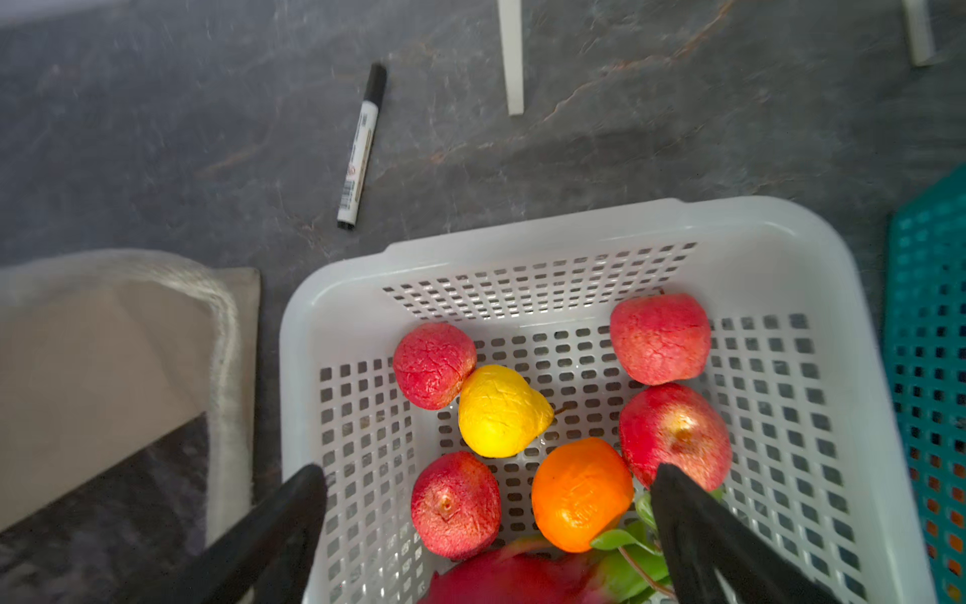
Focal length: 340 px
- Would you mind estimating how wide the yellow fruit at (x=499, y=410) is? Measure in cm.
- roughly 5.2 cm
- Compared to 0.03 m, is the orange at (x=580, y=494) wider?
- yes
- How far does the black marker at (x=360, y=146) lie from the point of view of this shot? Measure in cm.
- roughly 28.5 cm
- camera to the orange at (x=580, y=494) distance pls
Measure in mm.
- roughly 186 mm
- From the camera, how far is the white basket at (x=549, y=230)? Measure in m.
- roughly 0.160 m
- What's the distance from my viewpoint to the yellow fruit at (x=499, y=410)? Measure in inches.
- roughly 7.9 in
